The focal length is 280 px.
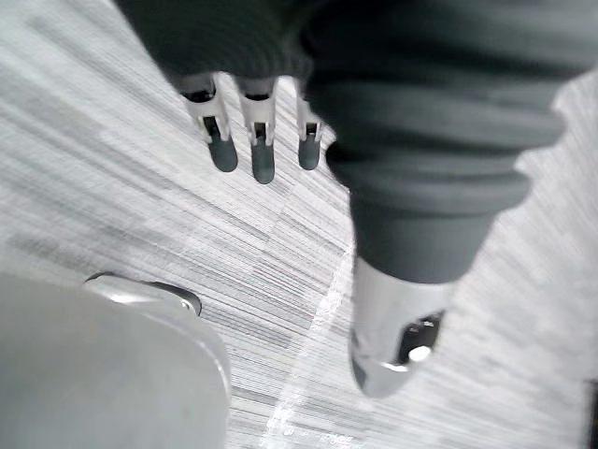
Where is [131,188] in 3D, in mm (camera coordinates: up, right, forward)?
(73, -297, 484)

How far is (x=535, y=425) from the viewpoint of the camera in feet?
3.860

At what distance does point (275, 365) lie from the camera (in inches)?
23.68

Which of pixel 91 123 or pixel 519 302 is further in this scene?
pixel 519 302

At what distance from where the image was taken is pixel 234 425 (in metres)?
0.555

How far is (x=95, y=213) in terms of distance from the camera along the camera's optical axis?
0.461 metres

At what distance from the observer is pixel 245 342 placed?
57.1 centimetres

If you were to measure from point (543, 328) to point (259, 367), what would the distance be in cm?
134.8

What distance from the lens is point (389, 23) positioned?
4.3 centimetres

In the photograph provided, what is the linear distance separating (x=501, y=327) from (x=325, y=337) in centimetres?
81.1

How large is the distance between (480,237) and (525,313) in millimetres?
1455

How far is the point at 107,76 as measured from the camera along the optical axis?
18.51 inches

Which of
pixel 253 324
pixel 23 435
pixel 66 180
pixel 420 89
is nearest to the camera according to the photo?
pixel 420 89

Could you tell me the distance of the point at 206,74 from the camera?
3.39 inches

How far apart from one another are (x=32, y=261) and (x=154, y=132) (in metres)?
0.274

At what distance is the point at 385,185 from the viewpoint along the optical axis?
0.061 m

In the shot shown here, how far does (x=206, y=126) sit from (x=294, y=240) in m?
0.502

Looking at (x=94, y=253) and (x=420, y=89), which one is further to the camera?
(x=94, y=253)

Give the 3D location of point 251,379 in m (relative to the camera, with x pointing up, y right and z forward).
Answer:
(-0.302, -0.109, 0.575)

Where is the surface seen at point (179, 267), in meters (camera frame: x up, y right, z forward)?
(-0.065, -0.229, 0.516)

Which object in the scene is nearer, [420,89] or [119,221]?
[420,89]

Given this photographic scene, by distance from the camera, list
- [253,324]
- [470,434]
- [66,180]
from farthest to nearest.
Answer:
[470,434]
[253,324]
[66,180]

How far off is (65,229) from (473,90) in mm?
563
